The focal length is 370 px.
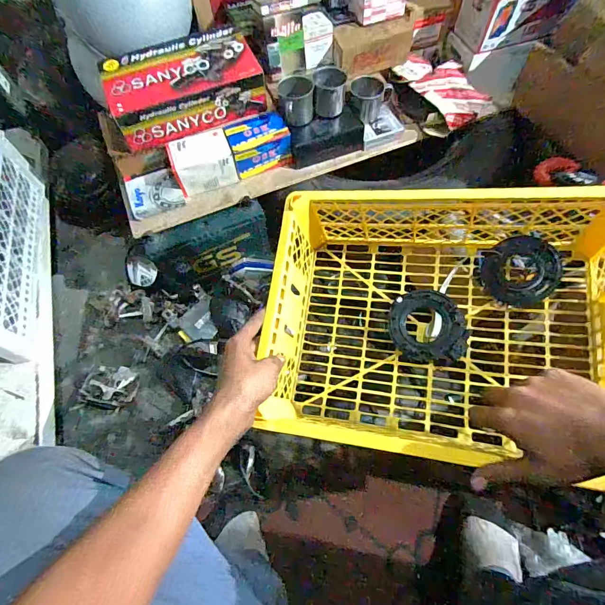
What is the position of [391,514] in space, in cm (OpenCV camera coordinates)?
(15.8, 37.7, 66.1)

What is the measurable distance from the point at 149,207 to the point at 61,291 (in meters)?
0.385

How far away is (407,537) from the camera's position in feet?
2.096

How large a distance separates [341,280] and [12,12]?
875 mm

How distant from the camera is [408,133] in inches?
29.43

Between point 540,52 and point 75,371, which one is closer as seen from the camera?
point 540,52

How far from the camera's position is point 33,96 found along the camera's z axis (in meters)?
0.852

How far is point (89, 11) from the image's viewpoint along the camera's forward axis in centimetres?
64.6

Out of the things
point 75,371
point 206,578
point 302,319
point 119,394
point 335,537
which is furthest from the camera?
point 75,371

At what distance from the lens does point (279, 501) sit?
0.662 metres

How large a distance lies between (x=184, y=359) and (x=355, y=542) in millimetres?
472

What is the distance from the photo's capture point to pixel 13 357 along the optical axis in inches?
24.72

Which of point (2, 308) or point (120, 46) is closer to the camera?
point (2, 308)

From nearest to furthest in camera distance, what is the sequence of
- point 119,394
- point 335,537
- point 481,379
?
point 481,379, point 335,537, point 119,394

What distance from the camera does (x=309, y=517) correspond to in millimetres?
655

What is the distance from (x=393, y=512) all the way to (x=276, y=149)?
0.697m

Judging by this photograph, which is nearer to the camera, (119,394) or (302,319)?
(302,319)

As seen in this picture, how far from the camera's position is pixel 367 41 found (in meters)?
0.718

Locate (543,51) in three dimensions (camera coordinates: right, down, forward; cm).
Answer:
(43.3, -45.1, 66.7)

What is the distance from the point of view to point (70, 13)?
642 mm

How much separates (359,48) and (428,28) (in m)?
0.155

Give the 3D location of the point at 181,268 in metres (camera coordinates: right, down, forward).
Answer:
(-0.248, -0.071, 0.764)

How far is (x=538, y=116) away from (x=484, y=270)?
40.3 centimetres
